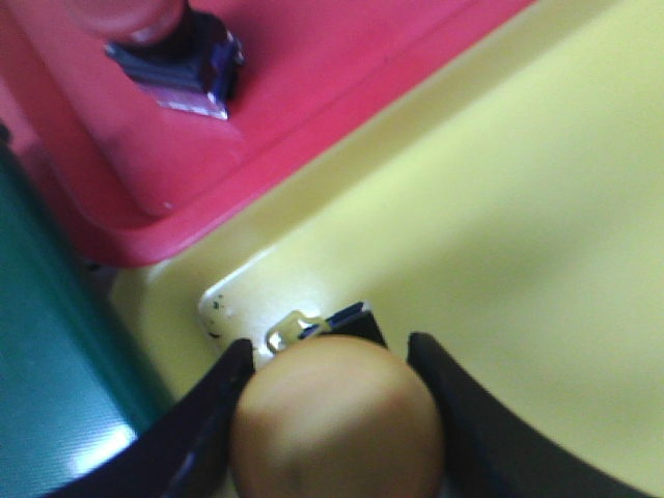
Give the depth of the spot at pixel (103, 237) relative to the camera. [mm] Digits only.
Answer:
190
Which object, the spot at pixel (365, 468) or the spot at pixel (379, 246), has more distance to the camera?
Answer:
spot at pixel (379, 246)
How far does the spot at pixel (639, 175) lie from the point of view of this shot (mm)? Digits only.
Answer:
210
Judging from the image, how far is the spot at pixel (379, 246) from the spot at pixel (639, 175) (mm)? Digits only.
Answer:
110
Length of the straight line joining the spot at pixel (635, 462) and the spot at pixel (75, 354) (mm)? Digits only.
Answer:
202
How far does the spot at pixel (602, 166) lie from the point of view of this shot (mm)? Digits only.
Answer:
212
